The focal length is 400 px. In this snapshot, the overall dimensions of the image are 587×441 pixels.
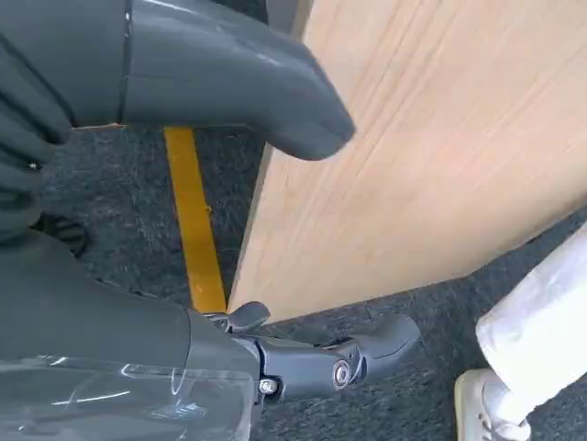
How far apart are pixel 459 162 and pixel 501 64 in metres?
0.12

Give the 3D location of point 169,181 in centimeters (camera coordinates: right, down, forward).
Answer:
(-25.9, -8.2, 84.4)

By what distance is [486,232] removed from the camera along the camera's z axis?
62.3cm

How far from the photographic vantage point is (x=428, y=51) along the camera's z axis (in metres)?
0.24

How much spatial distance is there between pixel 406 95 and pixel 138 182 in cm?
68.1

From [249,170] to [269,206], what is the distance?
564 mm

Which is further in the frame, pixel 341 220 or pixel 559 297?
pixel 559 297

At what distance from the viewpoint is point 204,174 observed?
0.87 metres

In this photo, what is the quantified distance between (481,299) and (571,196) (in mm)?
384

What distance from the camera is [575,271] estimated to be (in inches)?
22.11

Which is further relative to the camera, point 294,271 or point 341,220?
point 294,271

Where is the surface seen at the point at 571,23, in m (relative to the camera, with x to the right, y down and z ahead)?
(0.183, -0.129, 0.250)

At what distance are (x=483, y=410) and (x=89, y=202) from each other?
823 millimetres

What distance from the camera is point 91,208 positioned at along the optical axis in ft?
2.55

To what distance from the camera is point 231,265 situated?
79.3 centimetres

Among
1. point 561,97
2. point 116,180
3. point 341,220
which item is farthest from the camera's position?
point 116,180

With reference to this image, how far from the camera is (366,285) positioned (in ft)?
2.31

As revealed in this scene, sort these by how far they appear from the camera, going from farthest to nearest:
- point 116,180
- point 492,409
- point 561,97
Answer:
point 116,180
point 492,409
point 561,97

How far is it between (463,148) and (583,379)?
0.82 m

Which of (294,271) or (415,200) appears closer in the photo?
(415,200)

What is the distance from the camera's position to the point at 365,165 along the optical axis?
33.5cm

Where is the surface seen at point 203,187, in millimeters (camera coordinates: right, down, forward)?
(-191, -69, 856)

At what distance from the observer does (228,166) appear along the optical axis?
89.6 cm
